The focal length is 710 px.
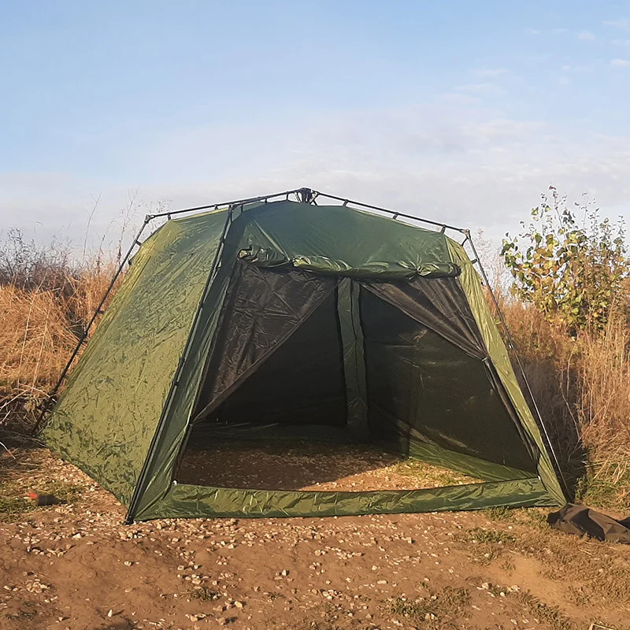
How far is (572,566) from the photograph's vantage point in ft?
11.4

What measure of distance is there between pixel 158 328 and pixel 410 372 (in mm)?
2026

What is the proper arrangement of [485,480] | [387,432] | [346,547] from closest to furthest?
[346,547] → [485,480] → [387,432]

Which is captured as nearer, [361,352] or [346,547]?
[346,547]

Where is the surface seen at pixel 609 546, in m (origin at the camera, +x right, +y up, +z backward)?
(1.56, -1.23, -3.73)

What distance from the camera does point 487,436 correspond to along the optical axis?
488 centimetres

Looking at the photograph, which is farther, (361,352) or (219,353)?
(361,352)

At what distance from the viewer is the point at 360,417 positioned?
6066 mm

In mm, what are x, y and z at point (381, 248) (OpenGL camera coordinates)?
(431, 431, -4562)

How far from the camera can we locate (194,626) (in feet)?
8.87

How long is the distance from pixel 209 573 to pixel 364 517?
3.86ft

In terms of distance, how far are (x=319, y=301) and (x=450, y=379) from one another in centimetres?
121

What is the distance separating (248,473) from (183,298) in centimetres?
149

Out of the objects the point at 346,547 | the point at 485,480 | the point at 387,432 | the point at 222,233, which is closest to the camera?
the point at 346,547

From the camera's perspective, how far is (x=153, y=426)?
3.88 m

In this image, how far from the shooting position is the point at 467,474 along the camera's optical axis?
16.9ft

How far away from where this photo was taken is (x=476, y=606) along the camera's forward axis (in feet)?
10.0

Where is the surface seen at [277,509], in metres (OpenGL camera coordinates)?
(-0.21, -1.09, -3.94)

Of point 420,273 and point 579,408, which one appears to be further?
point 579,408

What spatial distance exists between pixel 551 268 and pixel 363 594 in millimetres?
4662

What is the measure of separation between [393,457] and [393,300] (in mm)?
1670

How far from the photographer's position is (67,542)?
10.8 ft

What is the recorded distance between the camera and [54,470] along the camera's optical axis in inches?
183
